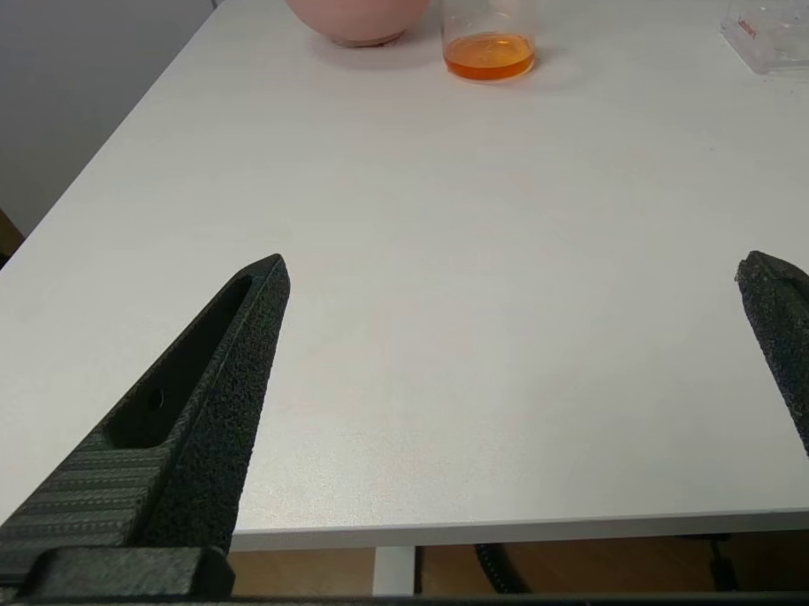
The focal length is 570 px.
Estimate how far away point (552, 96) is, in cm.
42.4
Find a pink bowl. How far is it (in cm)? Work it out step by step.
Pixel: (360, 10)
Endpoints: (293, 11), (423, 11)
Span in the image = 423 − 293 = 130 px
Actual span ≈ 10.9 cm
Depth = focal length × actual span ÷ span in the image = 570 × 10.9 ÷ 130 = 47.8 cm
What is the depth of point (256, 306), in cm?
10.4
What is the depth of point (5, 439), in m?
0.245
